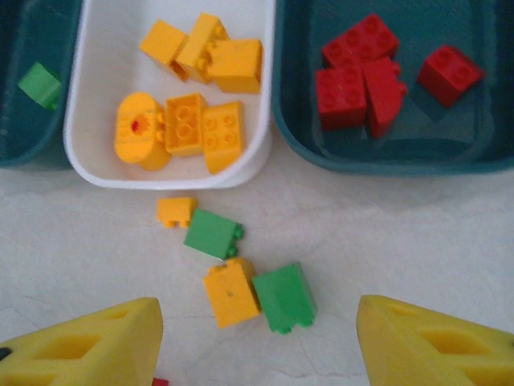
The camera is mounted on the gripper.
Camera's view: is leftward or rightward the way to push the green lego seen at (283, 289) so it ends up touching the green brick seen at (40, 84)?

leftward

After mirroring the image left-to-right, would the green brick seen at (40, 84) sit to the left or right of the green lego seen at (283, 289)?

right

